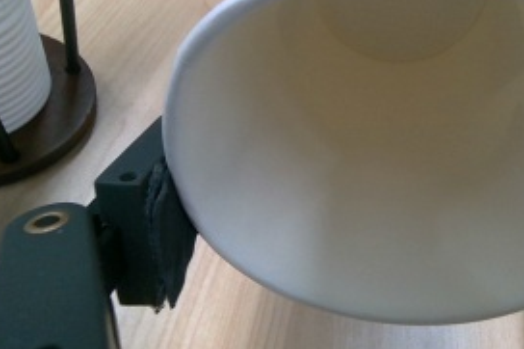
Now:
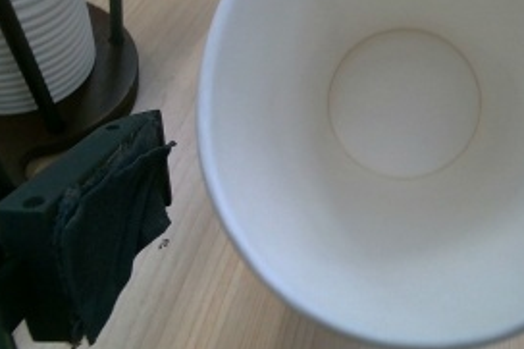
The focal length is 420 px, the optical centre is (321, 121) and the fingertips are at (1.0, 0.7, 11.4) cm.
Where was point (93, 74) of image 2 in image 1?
[49, 103]
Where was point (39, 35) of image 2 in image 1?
out of view
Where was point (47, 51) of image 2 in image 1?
out of view
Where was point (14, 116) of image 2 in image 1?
out of view
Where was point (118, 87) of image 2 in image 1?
[75, 115]
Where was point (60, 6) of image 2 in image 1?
[10, 34]
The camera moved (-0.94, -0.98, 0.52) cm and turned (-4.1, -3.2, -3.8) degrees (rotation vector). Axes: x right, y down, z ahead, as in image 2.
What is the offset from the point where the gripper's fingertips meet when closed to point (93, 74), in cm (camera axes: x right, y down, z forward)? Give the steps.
Match in image 1: (49, 103)
Lens distortion: small
Corrected for the turn = (49, 103) rotated by (4.1, 3.2, 3.8) degrees = (82, 57)
Disparity in y = 57 − 74 = -17 px
Pixels from centre = 57 − 121 = -64 px
Depth = (focal length × move down − pixels from centre × move ahead) ÷ disparity = (420 × (-0.98) − (-64) × 0.52) ÷ (-17) = (-411.6 − (-33.28)) ÷ (-17) = -378.32 ÷ (-17) = 22.3 cm
Right of the camera = (x − centre x) × depth ÷ focal length = (93 − 321) × 22.3 ÷ 420 = -12.1 cm
Down from the camera = (y − centre y) × depth ÷ focal length = (74 − 121) × 22.3 ÷ 420 = -2.5 cm
From the fingertips = (right, down, depth) − fingertips = (-12.1, -2.5, 22.3) − (1.0, 0.7, 11.4) = (-13.1, -3.2, 10.9) cm
Between the fingers? no
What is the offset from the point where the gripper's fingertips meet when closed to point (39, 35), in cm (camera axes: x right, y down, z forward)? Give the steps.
Match in image 1: out of view, so can't triangulate
Depth by eye ≈ 17.5 cm
Right of the camera ≈ -11.9 cm
Down from the camera ≈ -3.6 cm
From the fingertips = (right, down, depth) − fingertips = (-11.9, -3.6, 17.5) − (1.0, 0.7, 11.4) = (-12.9, -4.3, 6.1) cm
Between the fingers? no
